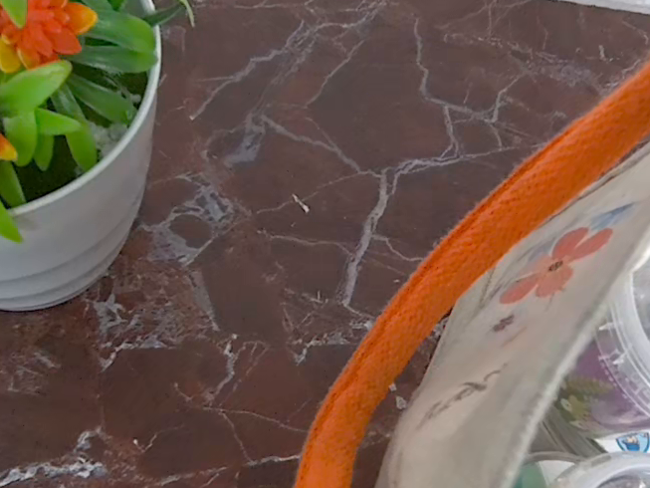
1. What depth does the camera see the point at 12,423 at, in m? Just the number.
0.290
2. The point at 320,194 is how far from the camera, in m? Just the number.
0.369
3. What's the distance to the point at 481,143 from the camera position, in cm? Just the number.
40.6
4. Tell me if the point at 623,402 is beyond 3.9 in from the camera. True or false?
True.
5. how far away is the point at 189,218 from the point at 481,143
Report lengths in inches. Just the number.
7.0
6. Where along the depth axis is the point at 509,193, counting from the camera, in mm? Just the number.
123
